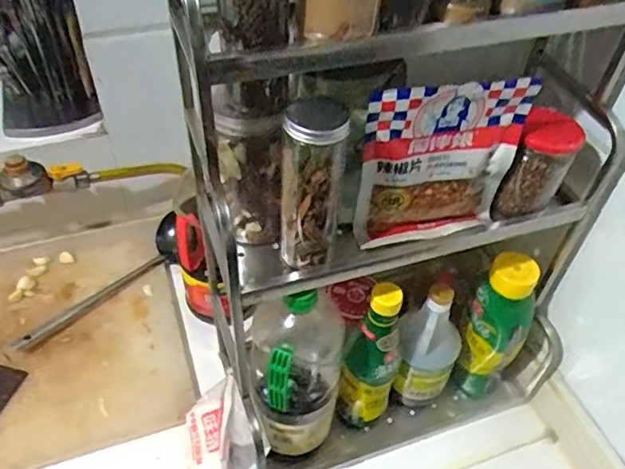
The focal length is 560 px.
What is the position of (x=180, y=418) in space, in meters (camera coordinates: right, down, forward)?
(-0.175, 0.244, 0.745)

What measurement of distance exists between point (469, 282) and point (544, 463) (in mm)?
257

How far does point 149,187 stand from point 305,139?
0.50 metres

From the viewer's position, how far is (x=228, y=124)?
461mm

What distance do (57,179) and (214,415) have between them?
392mm

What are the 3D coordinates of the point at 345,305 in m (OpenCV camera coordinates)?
(0.046, 0.098, 0.773)

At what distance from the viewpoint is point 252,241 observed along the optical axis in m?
0.56

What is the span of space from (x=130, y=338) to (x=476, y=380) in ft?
1.66

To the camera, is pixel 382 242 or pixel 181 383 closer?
pixel 382 242

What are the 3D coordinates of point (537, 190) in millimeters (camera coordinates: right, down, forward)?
(230, -45, 573)

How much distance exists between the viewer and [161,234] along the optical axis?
37.23 inches

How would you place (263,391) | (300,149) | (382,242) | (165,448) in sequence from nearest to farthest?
(300,149), (382,242), (263,391), (165,448)

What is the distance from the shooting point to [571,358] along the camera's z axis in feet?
2.53

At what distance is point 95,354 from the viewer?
79.8 centimetres

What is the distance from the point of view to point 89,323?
831mm

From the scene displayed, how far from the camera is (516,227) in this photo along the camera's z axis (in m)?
0.58

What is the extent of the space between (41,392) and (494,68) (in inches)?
27.99

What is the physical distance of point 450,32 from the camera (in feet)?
1.57

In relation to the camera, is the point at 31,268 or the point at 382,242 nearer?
the point at 382,242

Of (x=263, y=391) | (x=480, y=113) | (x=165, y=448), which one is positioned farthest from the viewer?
(x=165, y=448)

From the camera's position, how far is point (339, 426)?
75.0 centimetres

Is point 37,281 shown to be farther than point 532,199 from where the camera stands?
Yes

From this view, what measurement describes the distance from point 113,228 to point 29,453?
36.7cm
